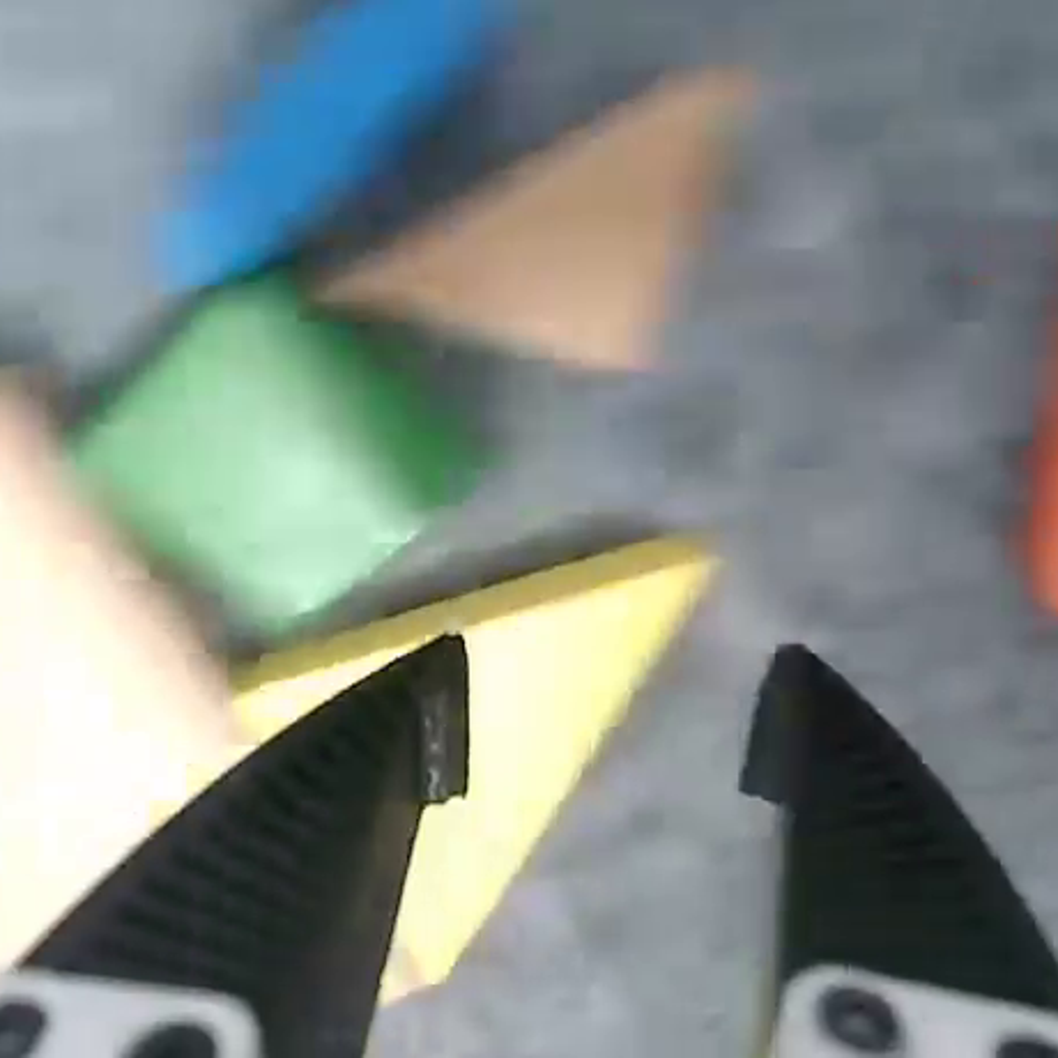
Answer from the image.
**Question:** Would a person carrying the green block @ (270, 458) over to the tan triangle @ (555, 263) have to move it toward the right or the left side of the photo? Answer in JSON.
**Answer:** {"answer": "right"}

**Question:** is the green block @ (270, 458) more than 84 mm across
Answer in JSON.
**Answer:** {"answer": false}

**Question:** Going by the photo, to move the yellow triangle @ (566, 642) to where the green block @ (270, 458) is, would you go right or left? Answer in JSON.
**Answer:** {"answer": "left"}

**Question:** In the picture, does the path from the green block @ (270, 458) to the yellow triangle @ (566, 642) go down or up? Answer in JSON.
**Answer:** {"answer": "down"}

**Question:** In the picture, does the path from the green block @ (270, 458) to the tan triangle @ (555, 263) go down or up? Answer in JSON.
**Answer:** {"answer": "up"}

